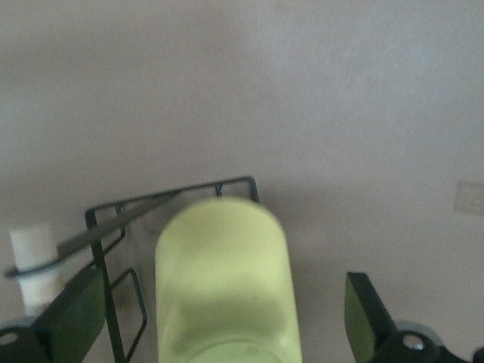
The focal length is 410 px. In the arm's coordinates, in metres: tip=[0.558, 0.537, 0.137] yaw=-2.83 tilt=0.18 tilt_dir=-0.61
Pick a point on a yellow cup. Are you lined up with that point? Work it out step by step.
Yellow cup: at (226, 288)
Where the gripper would land: (232, 272)
Gap right in the picture ≈ -0.002 m
Gap up in the picture ≈ -0.006 m
Picture right, in the arm's axes = (cos(yaw), sin(yaw)) = (cos(-2.83), sin(-2.83)) = (-0.952, -0.307)
Picture up, in the arm's axes = (-sin(yaw), cos(yaw)) = (0.307, -0.952)
Move = gap right × picture right + gap up × picture up = -0.002 × (-0.952, -0.307) + (-0.006) × (0.307, -0.952) = (0.000, 0.006) m
Goal = tip + move = (0.558, 0.537) + (0.000, 0.006) = (0.558, 0.543) m
Distance to move = √(0.000² + 0.006²) = 0.006 m
Lined up (within 0.02 m)? 0.006 < 0.02, so yes
